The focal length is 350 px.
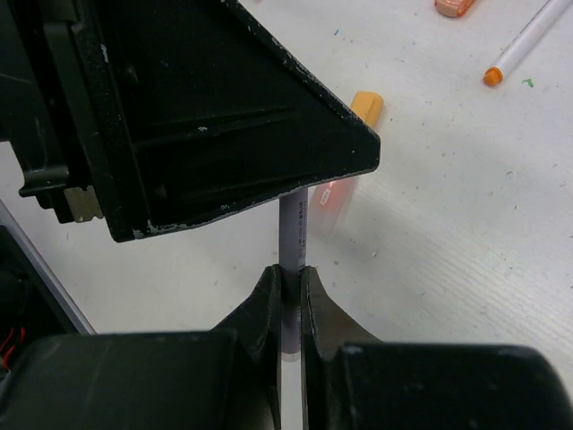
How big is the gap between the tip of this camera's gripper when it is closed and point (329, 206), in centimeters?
12.3

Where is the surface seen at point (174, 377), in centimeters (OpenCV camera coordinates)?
(-1.1, 1.4, 3.2)

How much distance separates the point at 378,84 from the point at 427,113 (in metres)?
0.048

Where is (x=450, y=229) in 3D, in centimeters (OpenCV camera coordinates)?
(10.8, 0.6, 24.2)

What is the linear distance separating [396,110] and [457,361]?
271 mm

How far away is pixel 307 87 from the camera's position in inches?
3.96

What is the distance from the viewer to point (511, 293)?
0.725 feet

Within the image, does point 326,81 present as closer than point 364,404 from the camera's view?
No

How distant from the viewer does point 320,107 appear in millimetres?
105

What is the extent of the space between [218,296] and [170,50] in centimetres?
23.0

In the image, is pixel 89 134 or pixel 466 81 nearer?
pixel 89 134

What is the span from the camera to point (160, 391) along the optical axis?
31 mm

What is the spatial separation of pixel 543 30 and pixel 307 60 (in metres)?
0.179

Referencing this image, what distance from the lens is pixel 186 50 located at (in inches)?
3.40

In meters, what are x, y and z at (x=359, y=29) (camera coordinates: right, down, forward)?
(0.057, -0.167, 0.304)

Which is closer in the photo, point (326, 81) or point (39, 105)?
point (39, 105)

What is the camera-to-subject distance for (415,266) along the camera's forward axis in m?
0.244

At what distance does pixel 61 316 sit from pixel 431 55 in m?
0.400

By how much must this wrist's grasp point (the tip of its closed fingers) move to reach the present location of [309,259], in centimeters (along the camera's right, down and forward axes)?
(1.3, 1.2, 12.1)

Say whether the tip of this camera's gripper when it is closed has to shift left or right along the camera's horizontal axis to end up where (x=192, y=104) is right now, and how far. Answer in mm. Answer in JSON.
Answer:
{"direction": "left", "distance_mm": 25}

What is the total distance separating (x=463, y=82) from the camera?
263mm

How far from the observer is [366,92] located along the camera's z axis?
0.888ft

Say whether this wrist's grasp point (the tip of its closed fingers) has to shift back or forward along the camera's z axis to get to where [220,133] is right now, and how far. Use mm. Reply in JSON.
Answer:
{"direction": "back", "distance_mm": 53}

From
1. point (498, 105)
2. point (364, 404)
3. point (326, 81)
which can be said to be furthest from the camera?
point (326, 81)

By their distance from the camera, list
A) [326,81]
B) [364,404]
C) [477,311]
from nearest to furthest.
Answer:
[364,404] < [477,311] < [326,81]

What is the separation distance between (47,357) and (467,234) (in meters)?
0.249

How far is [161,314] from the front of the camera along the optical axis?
303mm
